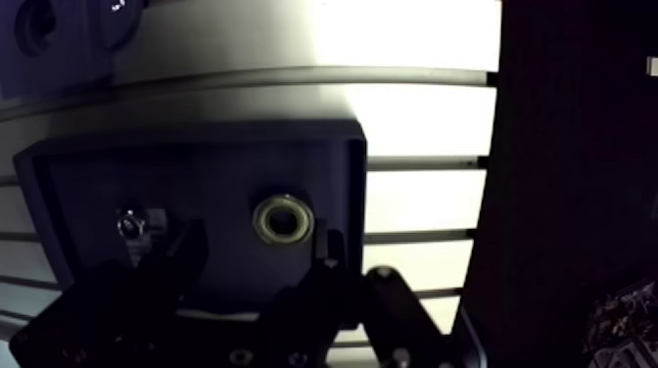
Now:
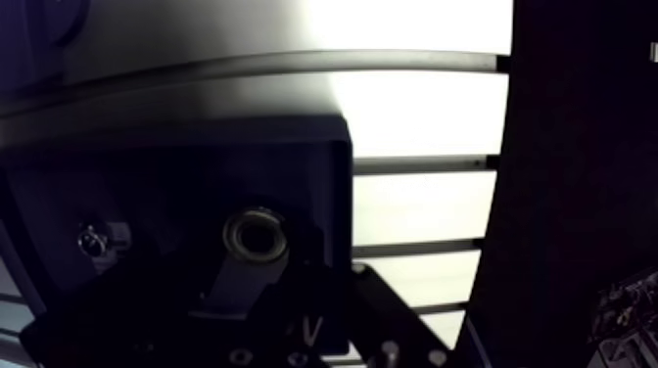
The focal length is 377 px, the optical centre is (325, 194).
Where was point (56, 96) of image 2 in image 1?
[102, 94]
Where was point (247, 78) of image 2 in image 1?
[277, 87]
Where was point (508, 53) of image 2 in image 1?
[496, 70]
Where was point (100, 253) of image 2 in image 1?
[138, 235]
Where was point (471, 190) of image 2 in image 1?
[463, 186]
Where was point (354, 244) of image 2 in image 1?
[366, 232]
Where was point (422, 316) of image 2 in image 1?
[423, 302]
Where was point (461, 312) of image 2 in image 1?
[456, 298]
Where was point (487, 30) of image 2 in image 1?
[477, 50]
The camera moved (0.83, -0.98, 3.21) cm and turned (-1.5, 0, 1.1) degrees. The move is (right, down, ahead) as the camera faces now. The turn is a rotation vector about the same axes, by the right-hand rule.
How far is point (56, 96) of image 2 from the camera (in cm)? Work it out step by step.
Same point in image 1: (102, 94)
Lens distortion: too large to triangulate
Depth: about 15.5 cm
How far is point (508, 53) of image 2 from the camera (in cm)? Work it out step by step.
Same point in image 1: (496, 70)
Lens distortion: too large to triangulate
Depth: about 14.8 cm
